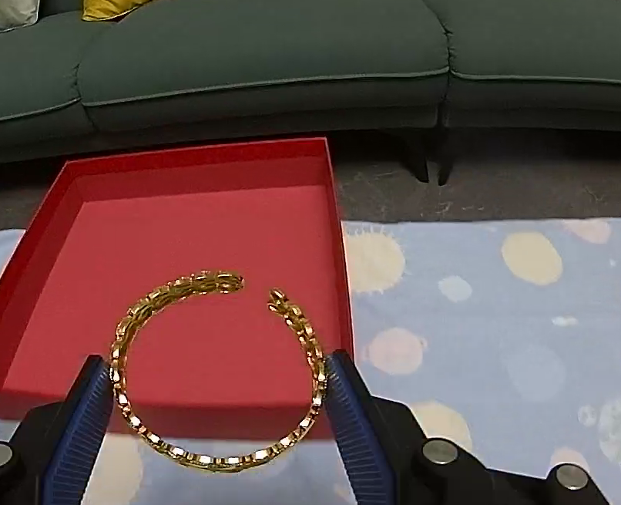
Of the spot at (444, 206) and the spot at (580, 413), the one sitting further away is the spot at (444, 206).
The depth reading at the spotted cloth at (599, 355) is 28.2 cm.
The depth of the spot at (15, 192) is 111.8 cm.
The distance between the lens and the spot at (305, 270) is 35.1 cm.
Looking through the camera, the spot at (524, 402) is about 26.4 cm away.
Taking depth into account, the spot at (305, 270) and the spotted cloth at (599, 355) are 22.7 cm apart.
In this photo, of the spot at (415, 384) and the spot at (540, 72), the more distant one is the spot at (540, 72).
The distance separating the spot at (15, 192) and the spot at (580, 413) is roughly 133.5 cm.
